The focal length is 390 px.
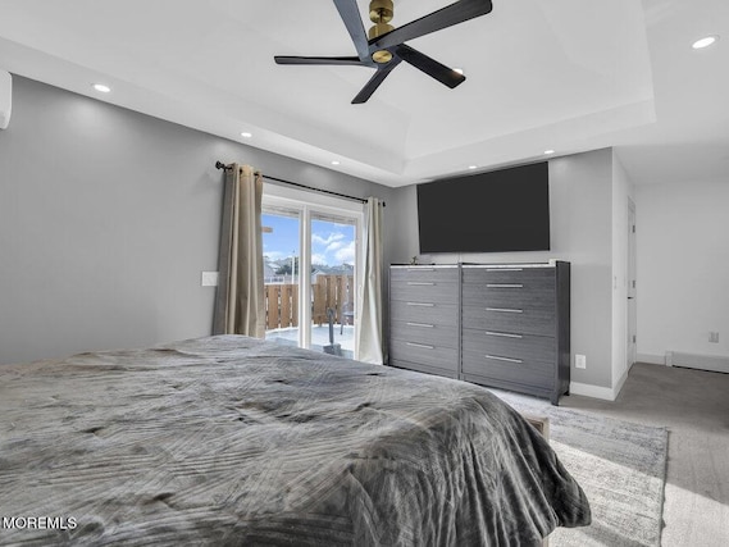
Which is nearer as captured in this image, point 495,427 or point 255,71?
point 495,427

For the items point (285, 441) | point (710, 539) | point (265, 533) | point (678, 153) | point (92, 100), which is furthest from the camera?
point (678, 153)

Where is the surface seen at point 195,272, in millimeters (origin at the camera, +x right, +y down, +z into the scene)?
(-1349, -10, 3074)

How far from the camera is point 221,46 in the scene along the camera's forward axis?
8.35 ft

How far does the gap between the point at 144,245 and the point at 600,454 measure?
134 inches

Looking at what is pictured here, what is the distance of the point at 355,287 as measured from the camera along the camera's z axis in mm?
4733

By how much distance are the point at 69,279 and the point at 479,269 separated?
334 cm

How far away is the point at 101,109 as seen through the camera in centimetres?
258

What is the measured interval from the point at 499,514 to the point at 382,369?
2.15ft

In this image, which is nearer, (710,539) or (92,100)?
(710,539)

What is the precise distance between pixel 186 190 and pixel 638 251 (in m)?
5.48

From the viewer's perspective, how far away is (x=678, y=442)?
8.82 feet

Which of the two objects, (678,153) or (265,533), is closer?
(265,533)

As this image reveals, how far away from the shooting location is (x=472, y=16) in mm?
1676

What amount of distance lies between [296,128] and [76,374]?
2.53 meters

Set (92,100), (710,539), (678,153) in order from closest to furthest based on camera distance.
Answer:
(710,539) < (92,100) < (678,153)

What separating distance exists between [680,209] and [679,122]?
2537mm

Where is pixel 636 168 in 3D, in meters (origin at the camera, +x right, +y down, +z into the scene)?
(2.97, -1.15, 4.28)

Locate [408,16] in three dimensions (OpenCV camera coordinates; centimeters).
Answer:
(26, -152, 229)

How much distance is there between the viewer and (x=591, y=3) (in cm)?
216

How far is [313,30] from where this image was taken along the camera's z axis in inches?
96.7

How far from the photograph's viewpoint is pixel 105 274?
2.58 meters

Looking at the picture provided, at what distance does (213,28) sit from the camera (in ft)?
7.92
